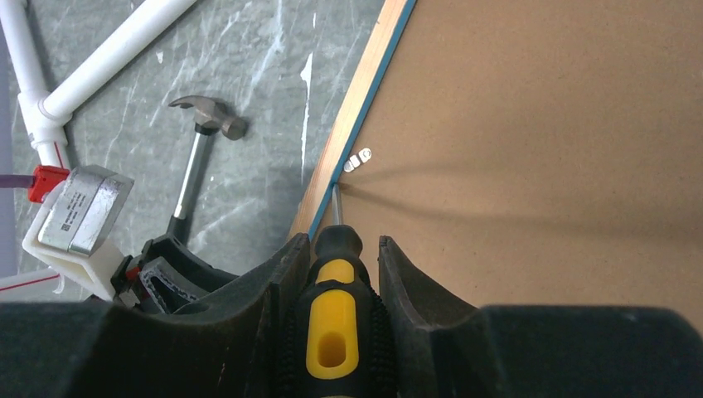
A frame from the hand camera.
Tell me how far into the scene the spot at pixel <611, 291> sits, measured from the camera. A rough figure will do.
About 19 cm
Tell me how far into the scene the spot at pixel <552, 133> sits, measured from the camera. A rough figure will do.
About 20 cm
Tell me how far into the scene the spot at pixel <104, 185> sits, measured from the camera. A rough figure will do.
About 18 cm
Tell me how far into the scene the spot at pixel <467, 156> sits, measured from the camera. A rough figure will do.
About 22 cm
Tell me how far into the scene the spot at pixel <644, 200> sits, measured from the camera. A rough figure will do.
About 18 cm
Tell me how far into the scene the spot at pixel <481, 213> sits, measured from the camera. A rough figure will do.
About 22 cm
